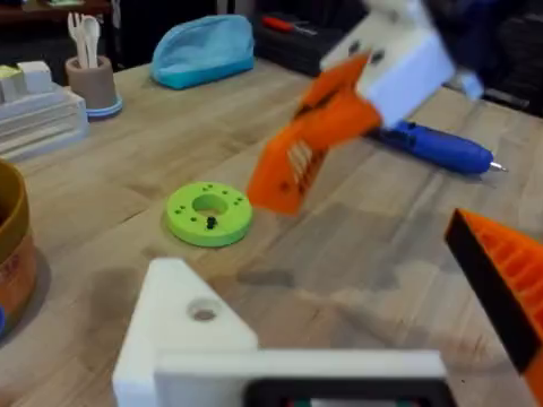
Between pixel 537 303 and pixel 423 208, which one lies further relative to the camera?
pixel 423 208

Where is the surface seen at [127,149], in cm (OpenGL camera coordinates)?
(-18.5, 6.9, -52.0)

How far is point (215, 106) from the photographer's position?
25.86 inches

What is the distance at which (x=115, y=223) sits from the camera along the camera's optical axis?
0.41 meters

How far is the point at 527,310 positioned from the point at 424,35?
0.547 ft

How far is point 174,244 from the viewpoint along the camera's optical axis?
39.8 centimetres

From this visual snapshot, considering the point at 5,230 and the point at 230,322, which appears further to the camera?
the point at 5,230

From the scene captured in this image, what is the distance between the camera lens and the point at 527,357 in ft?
0.39

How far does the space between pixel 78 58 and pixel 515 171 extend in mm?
648

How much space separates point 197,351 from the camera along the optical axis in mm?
90

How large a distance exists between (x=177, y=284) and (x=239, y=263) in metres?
0.28

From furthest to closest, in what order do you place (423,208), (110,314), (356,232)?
(423,208), (356,232), (110,314)

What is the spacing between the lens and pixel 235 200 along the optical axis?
1.436ft

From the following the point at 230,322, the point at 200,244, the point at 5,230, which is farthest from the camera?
the point at 200,244

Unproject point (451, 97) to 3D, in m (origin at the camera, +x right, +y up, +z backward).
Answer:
(0.362, 0.212, -0.845)

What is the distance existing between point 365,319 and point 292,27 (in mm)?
659

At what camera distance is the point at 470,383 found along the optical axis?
12.85 inches

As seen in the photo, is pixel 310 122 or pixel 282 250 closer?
pixel 310 122

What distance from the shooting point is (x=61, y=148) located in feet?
1.64

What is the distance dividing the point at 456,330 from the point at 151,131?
0.44 m

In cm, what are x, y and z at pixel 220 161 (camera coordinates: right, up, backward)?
(-6.7, 5.5, -53.0)

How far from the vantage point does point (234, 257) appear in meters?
0.40

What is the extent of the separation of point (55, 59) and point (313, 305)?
9.873 feet
